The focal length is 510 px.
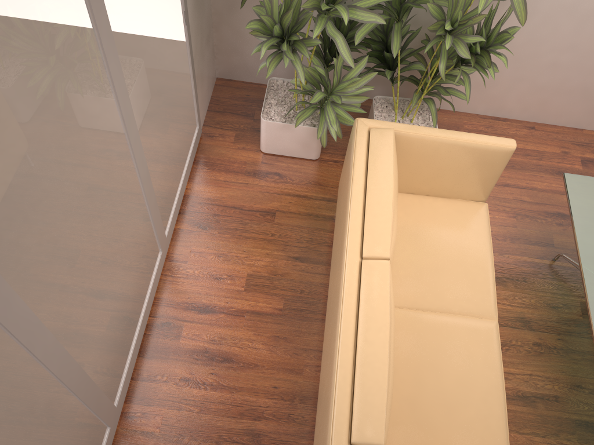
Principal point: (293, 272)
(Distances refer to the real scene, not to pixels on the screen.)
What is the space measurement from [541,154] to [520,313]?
1378 mm

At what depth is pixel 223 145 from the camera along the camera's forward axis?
3598 mm

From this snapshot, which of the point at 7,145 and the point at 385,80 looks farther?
the point at 385,80

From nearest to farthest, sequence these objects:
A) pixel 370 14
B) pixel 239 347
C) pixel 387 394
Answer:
pixel 387 394 < pixel 370 14 < pixel 239 347

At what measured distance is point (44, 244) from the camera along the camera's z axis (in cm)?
160

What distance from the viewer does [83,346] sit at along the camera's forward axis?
2.02 metres

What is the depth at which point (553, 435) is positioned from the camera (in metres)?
2.75

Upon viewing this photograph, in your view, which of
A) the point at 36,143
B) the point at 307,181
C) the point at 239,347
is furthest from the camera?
the point at 307,181

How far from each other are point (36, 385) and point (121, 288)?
2.52 ft

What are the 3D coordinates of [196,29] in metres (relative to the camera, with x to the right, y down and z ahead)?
(-0.59, -1.49, 3.13)

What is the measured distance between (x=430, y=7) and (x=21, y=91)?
194 cm

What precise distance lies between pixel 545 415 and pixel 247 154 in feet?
8.07

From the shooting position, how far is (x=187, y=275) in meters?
3.07

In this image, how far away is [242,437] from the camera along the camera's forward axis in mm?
2628

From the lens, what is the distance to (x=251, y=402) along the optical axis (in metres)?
2.72

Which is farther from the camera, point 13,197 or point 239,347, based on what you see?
point 239,347

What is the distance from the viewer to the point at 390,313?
6.92 ft

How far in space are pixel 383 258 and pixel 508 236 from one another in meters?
1.53

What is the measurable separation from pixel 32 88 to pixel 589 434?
3017mm

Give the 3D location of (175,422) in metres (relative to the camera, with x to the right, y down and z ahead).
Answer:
(-0.61, 0.78, 2.64)

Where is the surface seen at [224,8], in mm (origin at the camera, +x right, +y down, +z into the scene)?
(-458, -1772, 3436)

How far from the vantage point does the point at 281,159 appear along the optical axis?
3.57 m

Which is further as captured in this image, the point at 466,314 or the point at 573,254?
the point at 573,254
